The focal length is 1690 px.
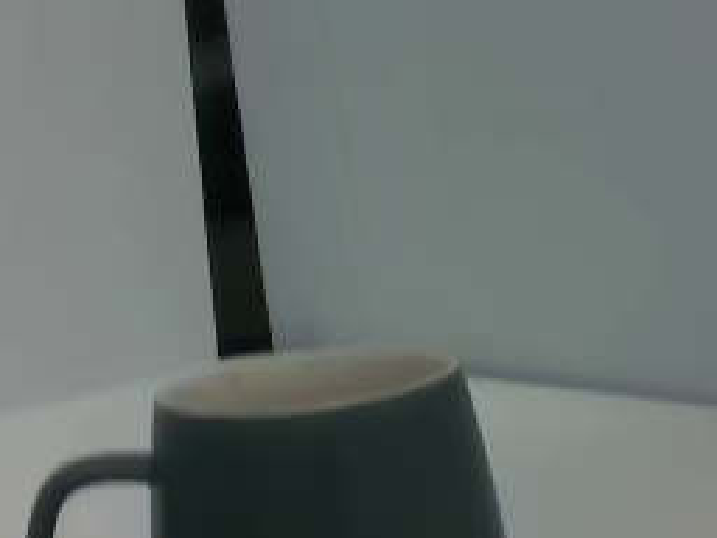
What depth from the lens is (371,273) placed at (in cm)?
92.2

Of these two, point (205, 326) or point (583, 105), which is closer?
point (583, 105)

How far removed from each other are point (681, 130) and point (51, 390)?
384mm

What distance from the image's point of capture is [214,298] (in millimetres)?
994

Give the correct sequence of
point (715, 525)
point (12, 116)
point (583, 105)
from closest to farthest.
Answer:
point (715, 525) → point (583, 105) → point (12, 116)

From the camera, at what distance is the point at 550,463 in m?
0.66

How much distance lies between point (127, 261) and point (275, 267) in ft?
0.30

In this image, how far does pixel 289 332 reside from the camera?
3.258ft

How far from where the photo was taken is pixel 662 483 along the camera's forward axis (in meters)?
0.61

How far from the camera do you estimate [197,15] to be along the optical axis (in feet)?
3.22

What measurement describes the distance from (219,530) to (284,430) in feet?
0.10

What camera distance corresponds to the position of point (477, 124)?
831 millimetres

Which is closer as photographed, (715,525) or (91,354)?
(715,525)

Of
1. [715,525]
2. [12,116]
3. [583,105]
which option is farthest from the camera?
[12,116]

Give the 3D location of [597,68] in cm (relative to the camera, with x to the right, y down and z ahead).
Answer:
(10.8, -9.0, 76.0)

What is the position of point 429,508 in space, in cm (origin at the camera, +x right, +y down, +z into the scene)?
(1.8, 6.0, 42.4)

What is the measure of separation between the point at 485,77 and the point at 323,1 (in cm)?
12.9

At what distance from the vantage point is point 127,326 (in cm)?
95.6

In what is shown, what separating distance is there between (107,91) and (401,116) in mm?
177

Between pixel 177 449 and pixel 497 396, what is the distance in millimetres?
374

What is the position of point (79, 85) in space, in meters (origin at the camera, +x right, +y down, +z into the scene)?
(-0.154, -0.101, 0.929)

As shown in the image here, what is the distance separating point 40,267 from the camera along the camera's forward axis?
36.14 inches
